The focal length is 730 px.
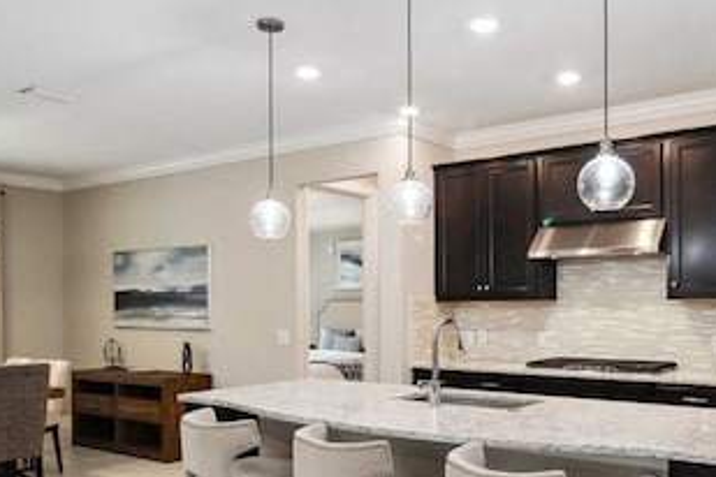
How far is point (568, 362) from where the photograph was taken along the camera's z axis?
4926mm

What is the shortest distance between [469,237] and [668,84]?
176 centimetres

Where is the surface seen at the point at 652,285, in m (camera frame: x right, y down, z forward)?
(2.02, 0.32, 4.81)

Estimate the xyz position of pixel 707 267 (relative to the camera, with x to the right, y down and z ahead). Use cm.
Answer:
(216, 18, 432)

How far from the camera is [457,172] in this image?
559 cm

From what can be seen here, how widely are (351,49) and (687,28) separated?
5.59ft

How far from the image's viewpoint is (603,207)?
2799mm

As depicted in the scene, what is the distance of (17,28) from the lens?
12.8ft

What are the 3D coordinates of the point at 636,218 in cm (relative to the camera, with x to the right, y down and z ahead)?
(182, -13, 466)

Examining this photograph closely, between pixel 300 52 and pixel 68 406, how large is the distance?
16.6ft

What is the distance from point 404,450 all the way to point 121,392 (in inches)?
174

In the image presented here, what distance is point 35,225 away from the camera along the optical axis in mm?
8157

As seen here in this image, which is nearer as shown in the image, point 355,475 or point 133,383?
point 355,475

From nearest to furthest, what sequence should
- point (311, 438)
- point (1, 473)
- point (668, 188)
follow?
point (311, 438), point (668, 188), point (1, 473)

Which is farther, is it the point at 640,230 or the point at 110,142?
the point at 110,142

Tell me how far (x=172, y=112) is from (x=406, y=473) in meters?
3.39

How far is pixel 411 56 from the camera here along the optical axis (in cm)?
408

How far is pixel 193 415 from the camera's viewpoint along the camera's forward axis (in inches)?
122

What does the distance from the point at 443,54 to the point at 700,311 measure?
7.72 ft

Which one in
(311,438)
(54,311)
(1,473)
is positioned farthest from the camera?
(54,311)

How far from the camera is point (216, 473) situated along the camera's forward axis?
287 cm

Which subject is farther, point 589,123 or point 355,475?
point 589,123

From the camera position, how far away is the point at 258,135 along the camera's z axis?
609cm
